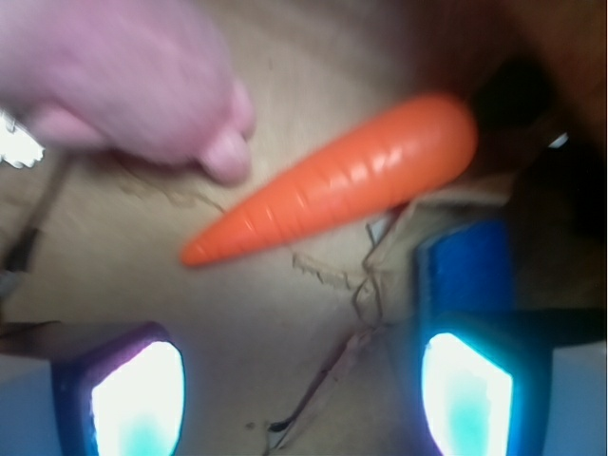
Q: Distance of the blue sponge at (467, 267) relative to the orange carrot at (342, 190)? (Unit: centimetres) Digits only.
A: 5.1
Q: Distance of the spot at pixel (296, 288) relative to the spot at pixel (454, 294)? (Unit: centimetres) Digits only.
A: 5.2
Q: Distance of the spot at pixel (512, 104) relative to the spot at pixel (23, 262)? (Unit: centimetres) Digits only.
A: 15.7
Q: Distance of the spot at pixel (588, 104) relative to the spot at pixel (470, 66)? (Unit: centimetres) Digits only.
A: 4.1
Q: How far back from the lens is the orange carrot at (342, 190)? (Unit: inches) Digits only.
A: 3.5
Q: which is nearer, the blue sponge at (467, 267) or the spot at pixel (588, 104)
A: spot at pixel (588, 104)
